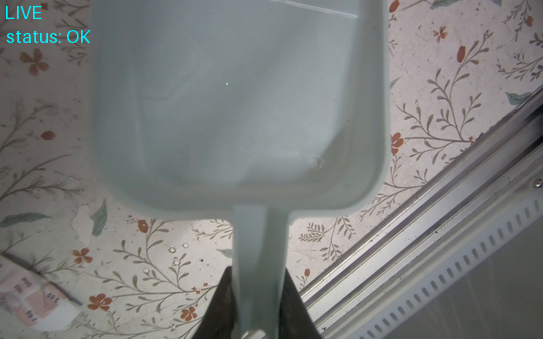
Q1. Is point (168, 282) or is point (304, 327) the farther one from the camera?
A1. point (168, 282)

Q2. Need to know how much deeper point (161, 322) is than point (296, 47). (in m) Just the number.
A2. 0.081

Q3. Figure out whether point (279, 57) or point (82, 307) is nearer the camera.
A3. point (279, 57)

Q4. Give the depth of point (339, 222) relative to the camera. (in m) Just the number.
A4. 0.180

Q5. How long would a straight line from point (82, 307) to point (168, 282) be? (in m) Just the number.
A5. 0.077

